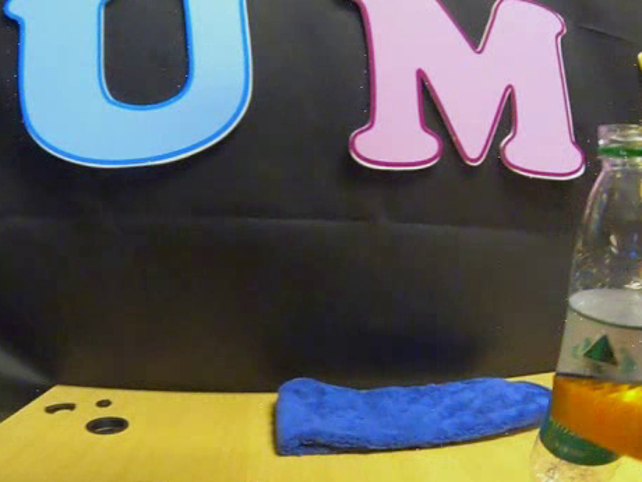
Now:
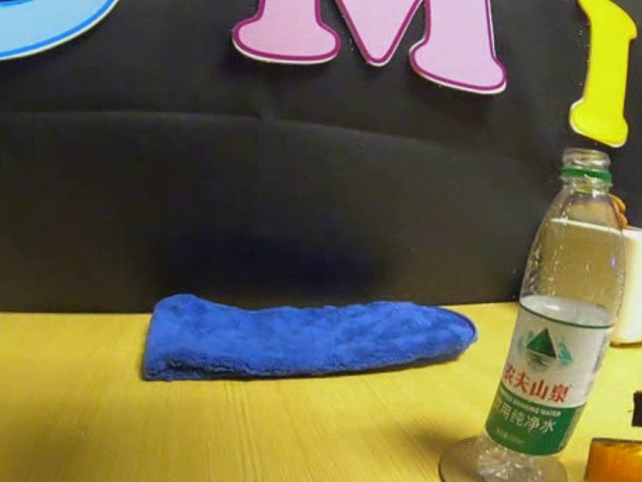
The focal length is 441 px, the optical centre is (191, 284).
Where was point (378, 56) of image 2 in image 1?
[475, 155]
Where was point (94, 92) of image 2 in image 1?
[229, 198]
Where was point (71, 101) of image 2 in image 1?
[208, 205]
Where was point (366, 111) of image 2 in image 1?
[465, 207]
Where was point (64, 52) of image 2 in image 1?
[201, 160]
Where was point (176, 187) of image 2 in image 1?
[303, 284]
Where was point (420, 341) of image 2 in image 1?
[512, 414]
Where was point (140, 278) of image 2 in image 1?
[267, 362]
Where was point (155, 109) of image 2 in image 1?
[284, 214]
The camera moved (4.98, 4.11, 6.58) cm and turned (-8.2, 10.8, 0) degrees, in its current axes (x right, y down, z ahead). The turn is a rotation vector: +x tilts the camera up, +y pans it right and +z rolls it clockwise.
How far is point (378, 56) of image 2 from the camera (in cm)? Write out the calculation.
Same point in image 1: (475, 155)
Lens distortion: too large to triangulate
Depth by eye ~ 37.9 cm
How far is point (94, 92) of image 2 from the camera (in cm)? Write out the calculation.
Same point in image 1: (229, 198)
Lens distortion: too large to triangulate
Depth by eye ~ 40.0 cm
